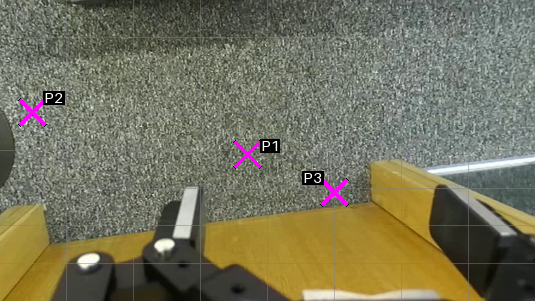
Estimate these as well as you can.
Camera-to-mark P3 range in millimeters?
Approx. 1222 mm.
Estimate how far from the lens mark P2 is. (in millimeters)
Approx. 1031 mm.
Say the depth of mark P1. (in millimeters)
Approx. 1154 mm.
